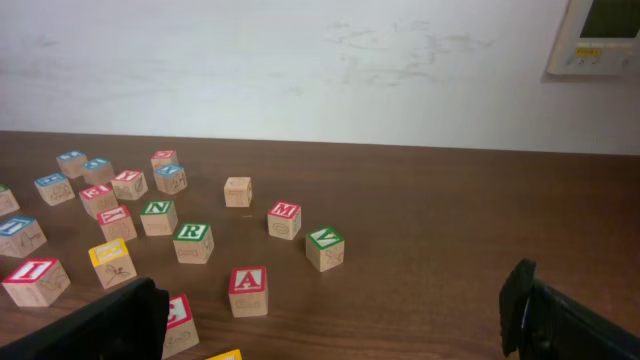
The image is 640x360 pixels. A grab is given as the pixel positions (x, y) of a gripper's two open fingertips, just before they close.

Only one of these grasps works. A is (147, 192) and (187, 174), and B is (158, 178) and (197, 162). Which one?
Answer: A

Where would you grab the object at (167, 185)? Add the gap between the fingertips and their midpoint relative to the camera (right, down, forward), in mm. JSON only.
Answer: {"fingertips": [[151, 194], [197, 178]], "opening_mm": 68, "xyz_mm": [-204, 10, 466]}

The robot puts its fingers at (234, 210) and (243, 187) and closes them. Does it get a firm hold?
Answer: Yes

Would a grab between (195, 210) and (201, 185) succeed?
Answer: No

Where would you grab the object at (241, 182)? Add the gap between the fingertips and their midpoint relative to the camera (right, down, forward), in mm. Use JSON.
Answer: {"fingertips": [[222, 212], [254, 185]], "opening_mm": 73, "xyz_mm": [-105, 26, 439]}

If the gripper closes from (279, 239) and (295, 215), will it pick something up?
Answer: Yes

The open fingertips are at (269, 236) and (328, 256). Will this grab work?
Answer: No

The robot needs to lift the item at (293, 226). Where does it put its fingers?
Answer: [[266, 221], [306, 231]]

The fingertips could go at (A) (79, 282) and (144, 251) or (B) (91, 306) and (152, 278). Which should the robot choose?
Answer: A

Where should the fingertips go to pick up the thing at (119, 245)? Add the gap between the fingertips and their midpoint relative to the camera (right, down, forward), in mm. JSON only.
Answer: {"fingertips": [[86, 281], [142, 258]], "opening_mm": 51, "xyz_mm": [-202, 91, 324]}

